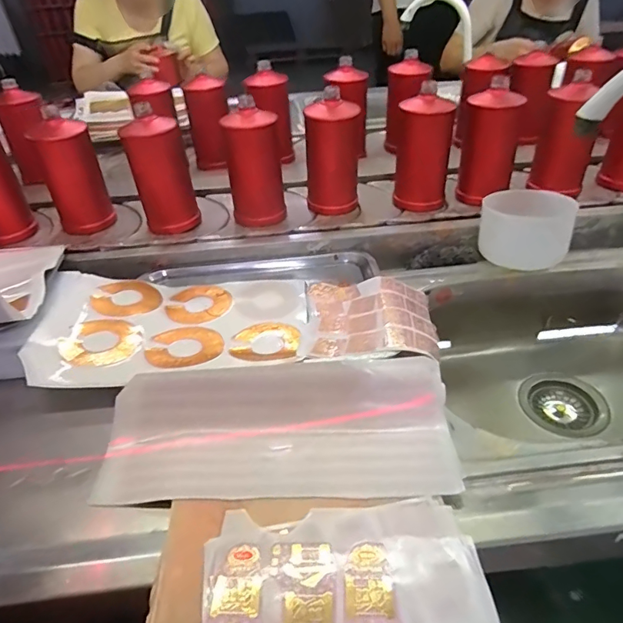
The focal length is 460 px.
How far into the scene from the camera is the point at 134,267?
0.688 m

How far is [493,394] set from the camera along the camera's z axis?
0.630 meters

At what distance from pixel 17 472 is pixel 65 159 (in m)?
0.474

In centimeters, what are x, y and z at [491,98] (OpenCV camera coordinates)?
(28.1, -33.4, 72.5)

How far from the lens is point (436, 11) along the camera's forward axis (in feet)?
5.268

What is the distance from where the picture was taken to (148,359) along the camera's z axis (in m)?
0.524

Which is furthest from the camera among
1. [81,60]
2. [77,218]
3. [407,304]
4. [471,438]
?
[81,60]

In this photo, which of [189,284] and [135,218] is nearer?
[189,284]

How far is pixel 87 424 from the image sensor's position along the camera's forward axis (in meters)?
0.474

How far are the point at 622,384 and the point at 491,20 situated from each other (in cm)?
142.6

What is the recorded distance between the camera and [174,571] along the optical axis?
13.46 inches

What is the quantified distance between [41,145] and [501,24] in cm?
154.0

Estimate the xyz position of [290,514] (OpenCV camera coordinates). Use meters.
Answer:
(-0.017, 0.163, 0.373)

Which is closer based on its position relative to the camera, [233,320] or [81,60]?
[233,320]

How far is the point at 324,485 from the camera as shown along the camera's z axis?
15.47 inches

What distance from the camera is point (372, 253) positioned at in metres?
0.737

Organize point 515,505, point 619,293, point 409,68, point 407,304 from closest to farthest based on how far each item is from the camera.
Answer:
1. point 515,505
2. point 407,304
3. point 619,293
4. point 409,68

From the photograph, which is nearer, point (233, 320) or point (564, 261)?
point (233, 320)

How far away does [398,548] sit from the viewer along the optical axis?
34.7cm

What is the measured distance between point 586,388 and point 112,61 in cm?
149.6

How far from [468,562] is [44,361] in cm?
45.2

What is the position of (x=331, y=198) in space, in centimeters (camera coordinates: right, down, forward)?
(3.4, -19.4, 79.7)

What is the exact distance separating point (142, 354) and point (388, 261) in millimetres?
408
